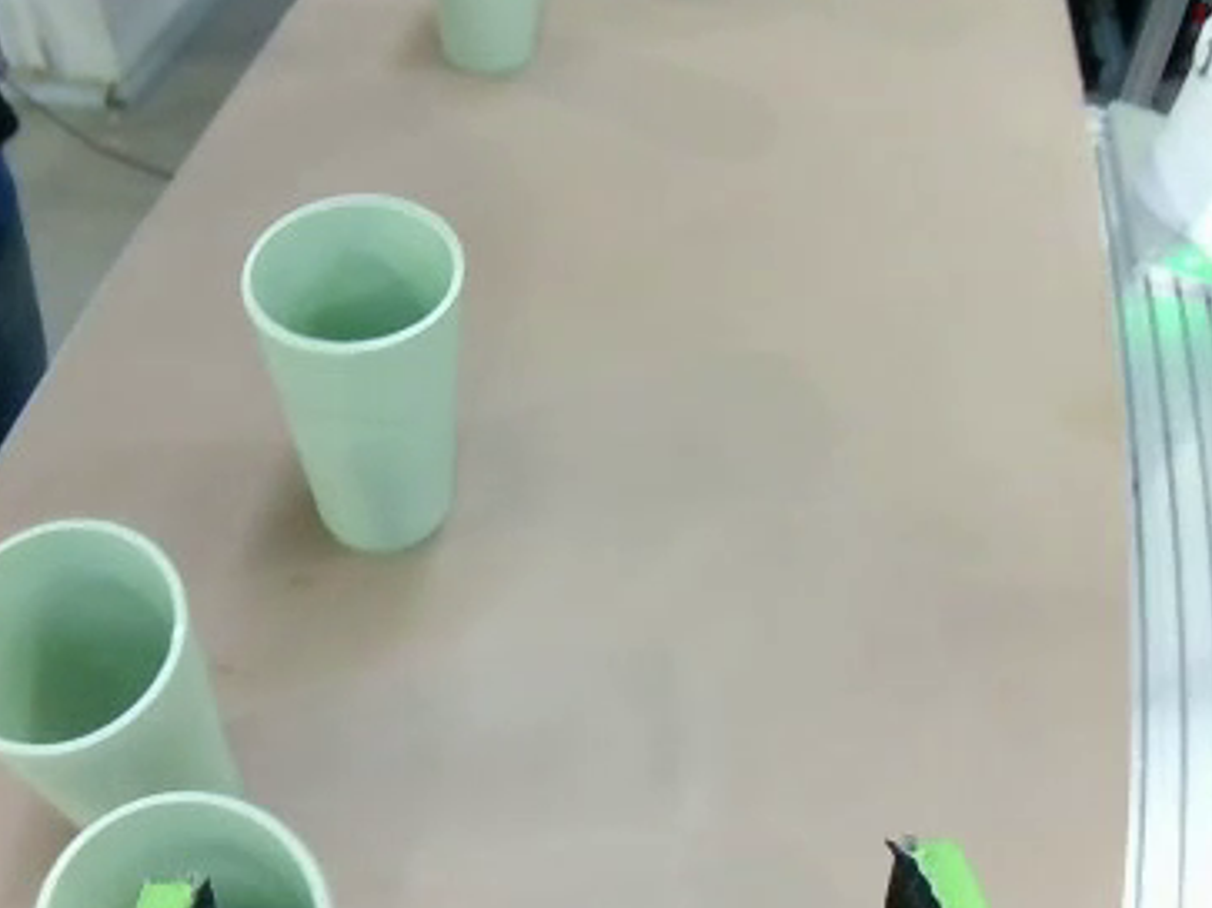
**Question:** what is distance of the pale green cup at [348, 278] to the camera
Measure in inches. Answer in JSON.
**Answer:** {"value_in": 20.4}

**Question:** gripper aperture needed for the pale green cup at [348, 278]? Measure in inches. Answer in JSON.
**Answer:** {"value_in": 3.0}

